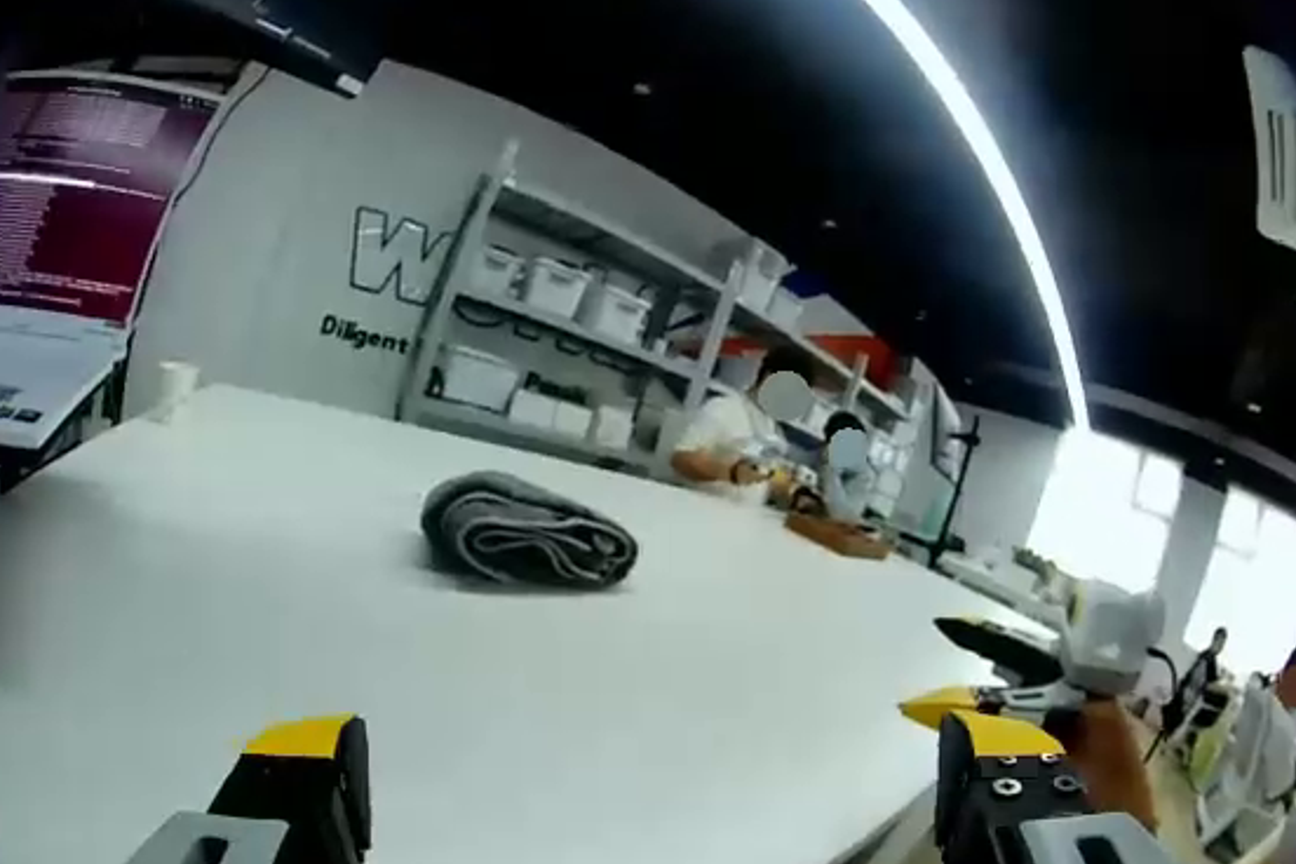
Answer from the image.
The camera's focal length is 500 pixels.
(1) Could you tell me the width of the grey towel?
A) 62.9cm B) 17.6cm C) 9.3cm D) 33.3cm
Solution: C)
